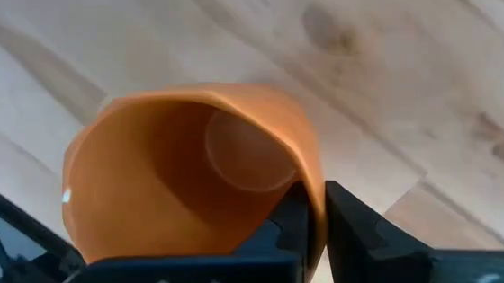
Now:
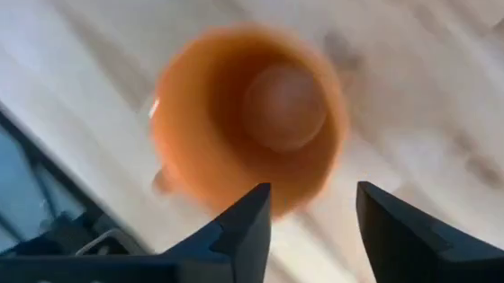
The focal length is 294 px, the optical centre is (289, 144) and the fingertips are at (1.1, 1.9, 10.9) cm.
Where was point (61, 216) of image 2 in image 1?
[17, 259]
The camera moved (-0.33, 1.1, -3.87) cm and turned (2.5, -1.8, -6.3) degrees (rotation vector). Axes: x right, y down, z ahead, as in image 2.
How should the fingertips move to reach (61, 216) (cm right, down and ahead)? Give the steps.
Same point in image 1: (17, 259)
Lens distortion: small
Without the rotation = (17, 259) rotated by (-2.5, 1.8, 6.3) degrees = (18, 241)
Shift in x = 18 − 61 = -43 px
Pixels from centre = 18 − 289 = -271 px
Depth = (focal length × move right − pixels from centre × move ahead) / shift = (294 × (-0.33) − (-271) × (-3.87)) / (-43) = (-97.02 − 1048.77) / (-43) = -1145.79 / (-43) = 26.6 cm
Right of the camera ≈ -21.0 cm
Down from the camera ≈ 6.7 cm
Offset = (right, down, depth) − fingertips = (-21.0, 6.7, 26.6) − (1.1, 1.9, 10.9) = (-22.1, 4.8, 15.7) cm
Between the fingers? no
